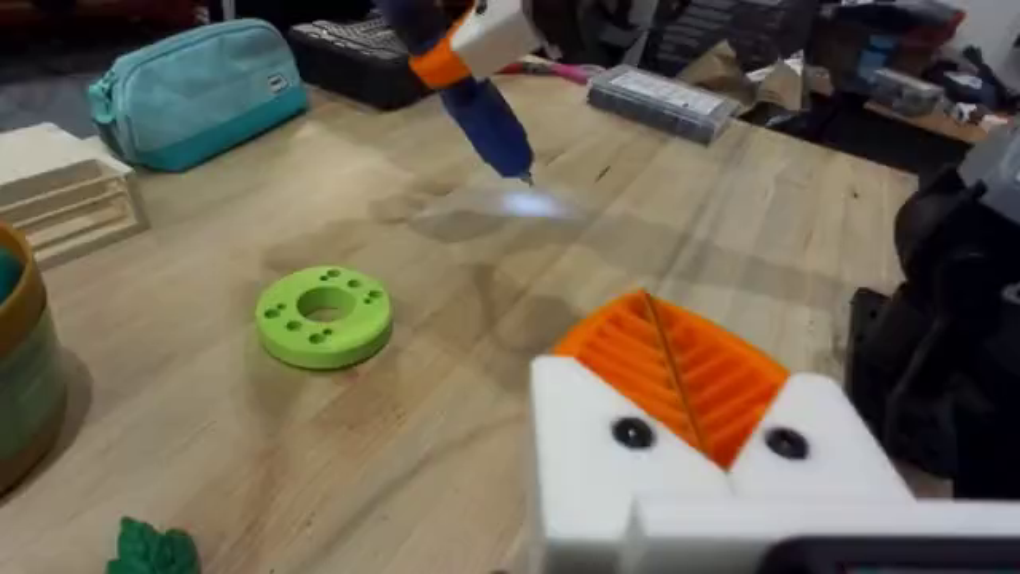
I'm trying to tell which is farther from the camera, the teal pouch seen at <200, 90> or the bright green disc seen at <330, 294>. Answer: the teal pouch
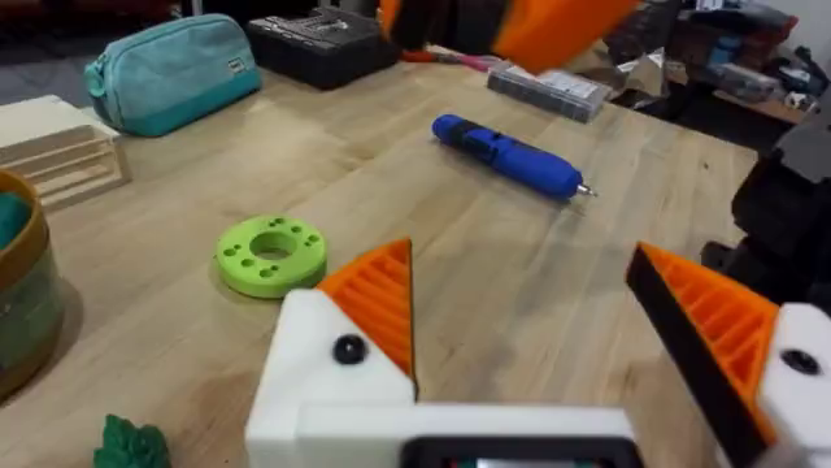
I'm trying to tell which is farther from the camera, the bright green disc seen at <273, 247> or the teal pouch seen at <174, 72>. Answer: the teal pouch
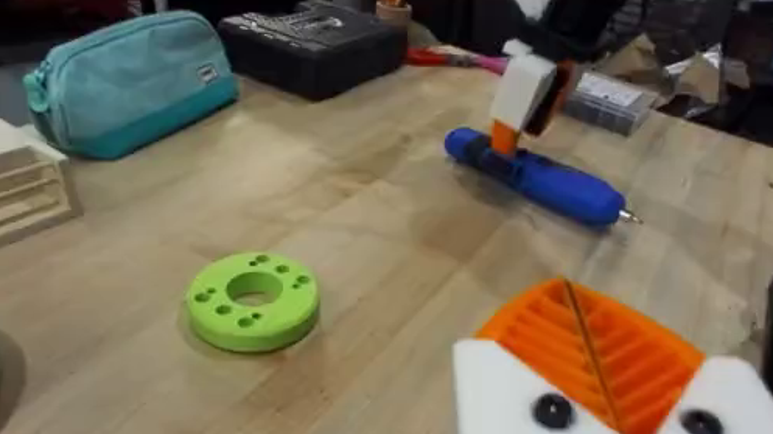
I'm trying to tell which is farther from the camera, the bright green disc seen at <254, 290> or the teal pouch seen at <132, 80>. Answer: the teal pouch
